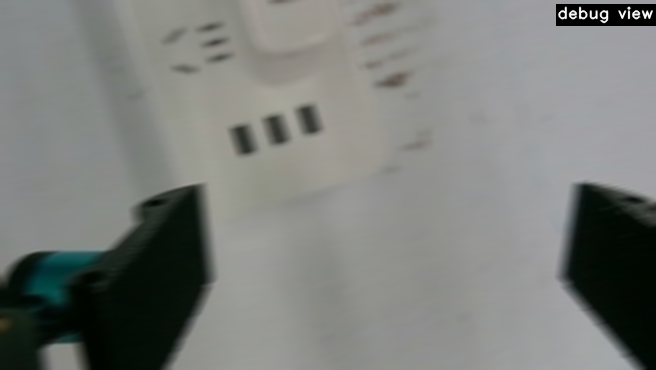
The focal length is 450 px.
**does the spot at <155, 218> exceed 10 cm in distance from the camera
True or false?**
False

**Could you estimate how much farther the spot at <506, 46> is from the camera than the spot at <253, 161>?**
4.4 cm

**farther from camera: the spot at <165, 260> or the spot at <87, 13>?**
The spot at <87, 13>

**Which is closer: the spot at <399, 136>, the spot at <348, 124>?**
The spot at <348, 124>

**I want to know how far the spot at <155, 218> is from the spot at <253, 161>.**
9.9 cm

